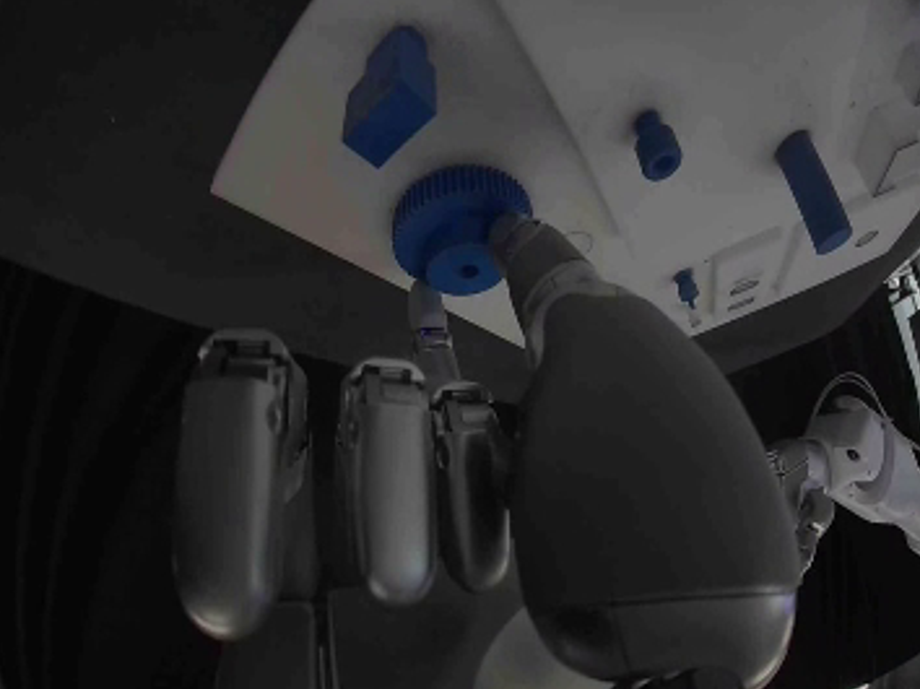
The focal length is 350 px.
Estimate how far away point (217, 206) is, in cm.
11.3
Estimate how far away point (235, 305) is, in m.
0.173
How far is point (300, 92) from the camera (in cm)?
8.3
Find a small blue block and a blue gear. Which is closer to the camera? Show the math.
Small blue block: at (396, 94), depth ≈ 6.7 cm
Blue gear: at (443, 219), depth ≈ 12.5 cm
Depths: 6.7 < 12.5
Closer: small blue block
